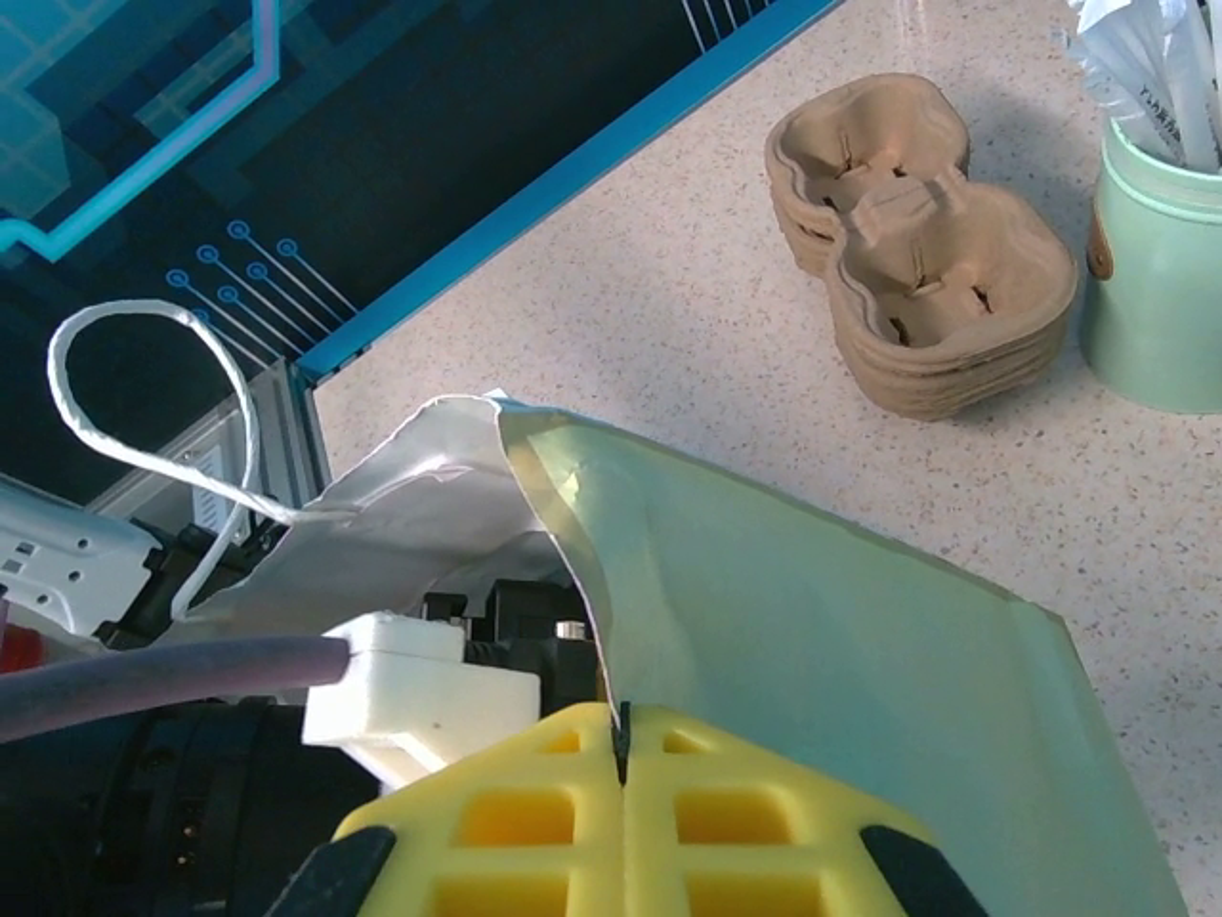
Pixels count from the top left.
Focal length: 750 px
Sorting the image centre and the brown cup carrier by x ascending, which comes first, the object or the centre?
the centre
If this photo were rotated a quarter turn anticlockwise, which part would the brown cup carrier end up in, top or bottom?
top
